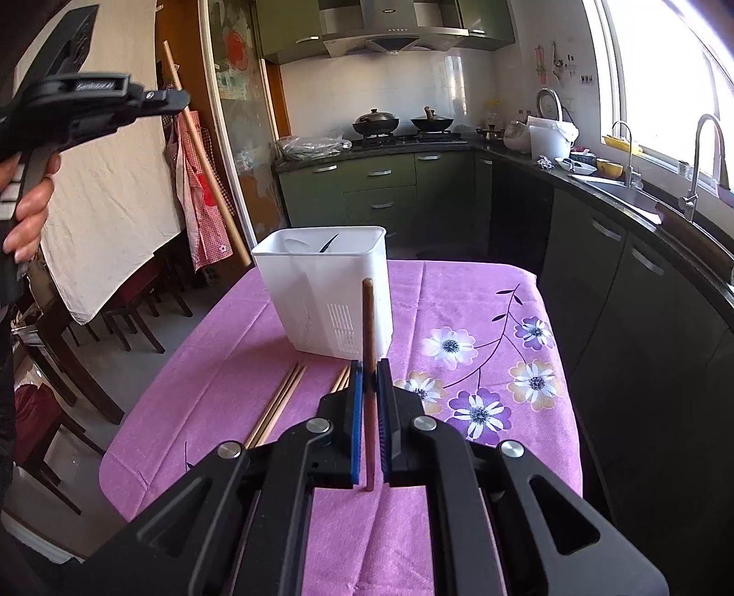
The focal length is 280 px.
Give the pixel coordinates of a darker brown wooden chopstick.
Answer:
(368, 321)

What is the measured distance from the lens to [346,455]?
7.3cm

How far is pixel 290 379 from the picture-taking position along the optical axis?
1.130ft

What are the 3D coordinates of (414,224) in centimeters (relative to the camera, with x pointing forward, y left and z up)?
(186.9, -34.1, 53.7)

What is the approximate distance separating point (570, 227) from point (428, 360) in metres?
0.836

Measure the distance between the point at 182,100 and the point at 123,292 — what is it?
5.644 feet

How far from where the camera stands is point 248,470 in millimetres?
65

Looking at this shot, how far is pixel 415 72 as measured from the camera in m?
1.624

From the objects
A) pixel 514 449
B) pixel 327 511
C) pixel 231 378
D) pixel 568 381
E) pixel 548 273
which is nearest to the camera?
pixel 514 449

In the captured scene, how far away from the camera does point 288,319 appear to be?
0.345 m

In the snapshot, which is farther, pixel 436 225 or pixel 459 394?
pixel 436 225

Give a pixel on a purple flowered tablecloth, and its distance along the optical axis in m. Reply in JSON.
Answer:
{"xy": [458, 293], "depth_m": 0.438}

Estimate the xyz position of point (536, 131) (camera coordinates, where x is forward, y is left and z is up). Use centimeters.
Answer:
(94.4, -78.9, 79.0)

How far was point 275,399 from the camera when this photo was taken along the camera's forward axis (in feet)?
1.049

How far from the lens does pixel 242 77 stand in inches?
43.83

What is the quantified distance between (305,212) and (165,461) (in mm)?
1777

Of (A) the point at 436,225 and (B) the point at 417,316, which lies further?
(A) the point at 436,225

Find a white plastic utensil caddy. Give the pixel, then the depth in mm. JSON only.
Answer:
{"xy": [330, 293], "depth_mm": 290}

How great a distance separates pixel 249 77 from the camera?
119.5 centimetres

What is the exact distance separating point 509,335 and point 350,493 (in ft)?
0.921
